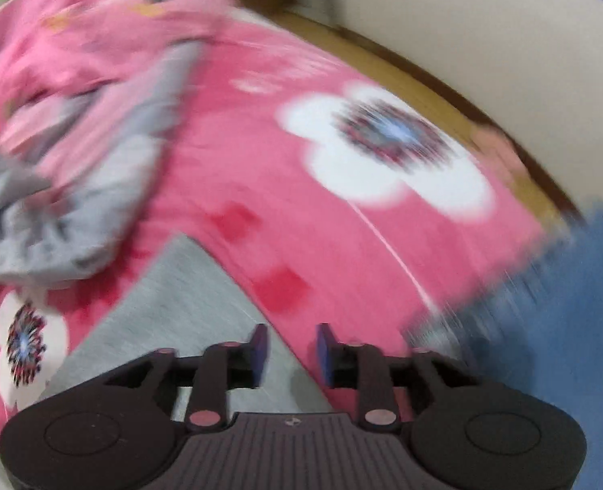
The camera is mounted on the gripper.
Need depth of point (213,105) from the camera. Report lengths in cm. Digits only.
41.1
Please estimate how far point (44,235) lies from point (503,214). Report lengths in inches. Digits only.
19.0
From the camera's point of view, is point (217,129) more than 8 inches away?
yes
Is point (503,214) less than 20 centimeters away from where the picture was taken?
no
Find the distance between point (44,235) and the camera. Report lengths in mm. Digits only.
240
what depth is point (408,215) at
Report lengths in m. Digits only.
0.269
